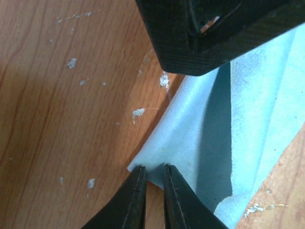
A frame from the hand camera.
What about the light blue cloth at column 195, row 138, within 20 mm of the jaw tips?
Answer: no
